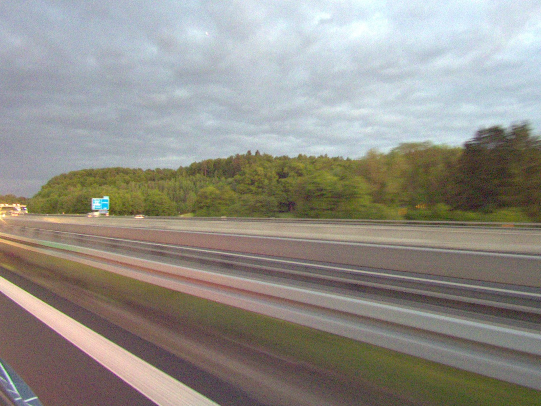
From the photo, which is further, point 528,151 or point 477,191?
point 477,191

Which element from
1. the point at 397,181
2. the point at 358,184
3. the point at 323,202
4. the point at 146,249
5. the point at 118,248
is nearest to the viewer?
the point at 146,249

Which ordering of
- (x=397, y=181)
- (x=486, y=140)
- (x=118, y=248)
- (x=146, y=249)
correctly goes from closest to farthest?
(x=146, y=249) → (x=118, y=248) → (x=486, y=140) → (x=397, y=181)

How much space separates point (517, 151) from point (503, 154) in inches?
151

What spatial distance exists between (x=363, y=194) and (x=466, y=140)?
113 ft

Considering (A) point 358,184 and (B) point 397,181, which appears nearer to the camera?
(A) point 358,184

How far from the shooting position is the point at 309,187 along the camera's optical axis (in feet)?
206

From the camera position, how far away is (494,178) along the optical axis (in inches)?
2543

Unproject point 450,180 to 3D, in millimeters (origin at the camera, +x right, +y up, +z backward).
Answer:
(40474, 4783, -75572)

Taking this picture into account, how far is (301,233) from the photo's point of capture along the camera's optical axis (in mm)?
22525

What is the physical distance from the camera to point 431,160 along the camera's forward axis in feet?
243

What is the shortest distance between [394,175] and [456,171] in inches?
637

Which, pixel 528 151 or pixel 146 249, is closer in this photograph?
pixel 146 249

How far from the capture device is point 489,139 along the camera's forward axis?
223 ft

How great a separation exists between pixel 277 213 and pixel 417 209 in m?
32.8

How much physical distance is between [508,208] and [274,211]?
4423cm

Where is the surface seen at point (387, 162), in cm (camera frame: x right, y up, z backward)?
(2676, 892, -7667)

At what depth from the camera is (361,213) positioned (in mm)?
57102

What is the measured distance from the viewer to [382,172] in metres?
70.4

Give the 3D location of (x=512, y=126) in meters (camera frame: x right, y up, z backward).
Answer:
(46.25, 14.13, -64.23)

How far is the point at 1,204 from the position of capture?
173 ft

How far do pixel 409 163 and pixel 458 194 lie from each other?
1207 centimetres

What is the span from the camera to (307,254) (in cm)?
1471
